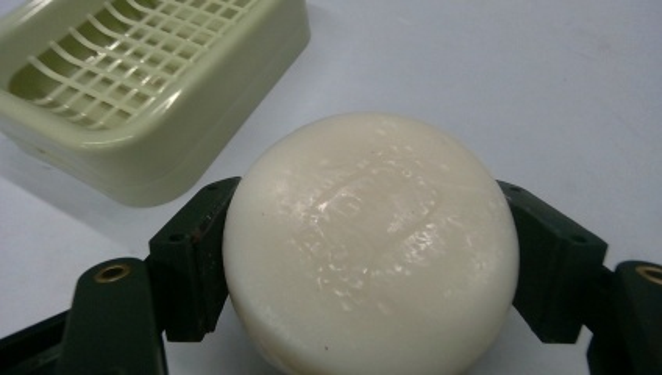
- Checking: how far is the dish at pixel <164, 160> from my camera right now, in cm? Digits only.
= 11.0
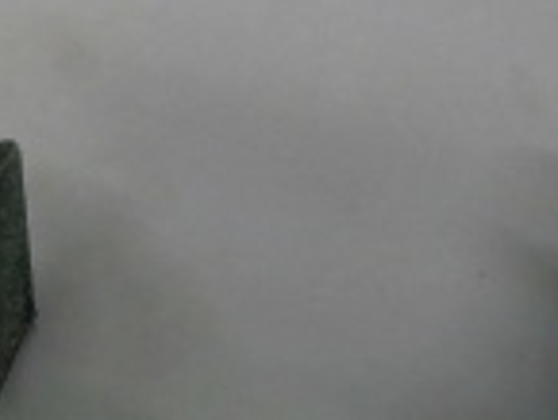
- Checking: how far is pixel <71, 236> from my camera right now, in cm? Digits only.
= 10.8
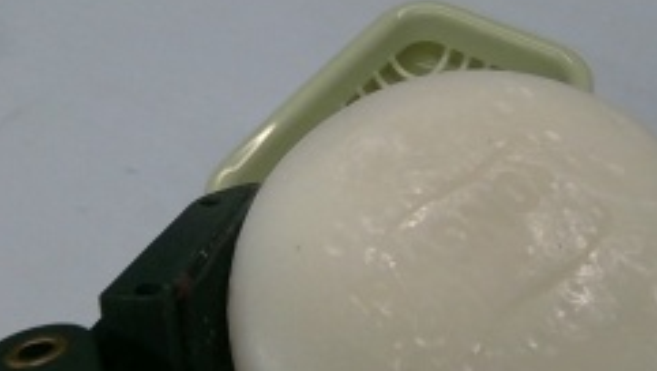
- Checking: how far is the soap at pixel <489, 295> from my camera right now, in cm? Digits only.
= 6.6
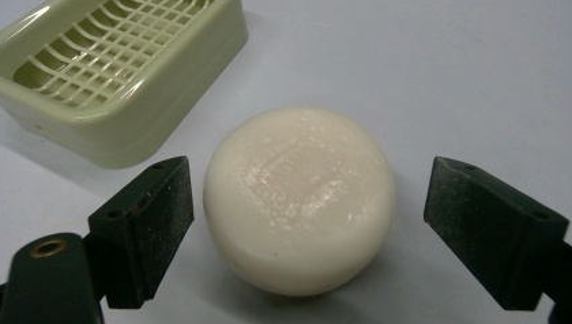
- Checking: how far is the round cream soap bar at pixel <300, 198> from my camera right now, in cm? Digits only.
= 9.2
